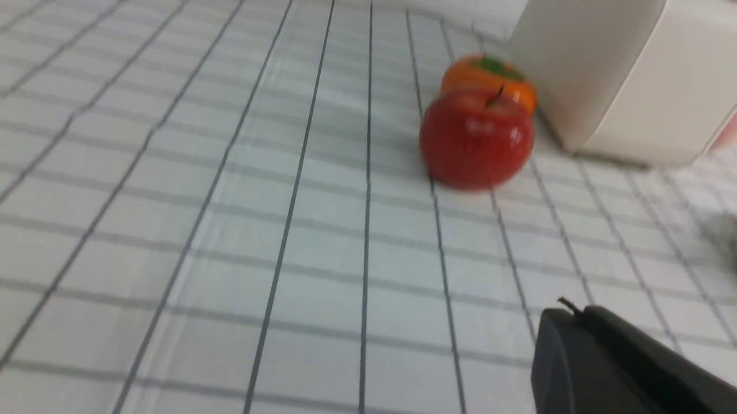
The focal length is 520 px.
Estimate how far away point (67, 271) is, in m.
0.243
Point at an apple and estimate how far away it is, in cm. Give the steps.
Position in the image: (477, 131)
Endpoints: (419, 138), (533, 138)
Size in the image = 533 - 419 = 114 px
Physical size ~ 7.8 cm
Depth = focal length * physical size / size in the image = 520 * 7.8 / 114 = 35.6 cm
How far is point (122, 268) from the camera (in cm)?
25.6
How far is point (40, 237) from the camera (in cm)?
25.1
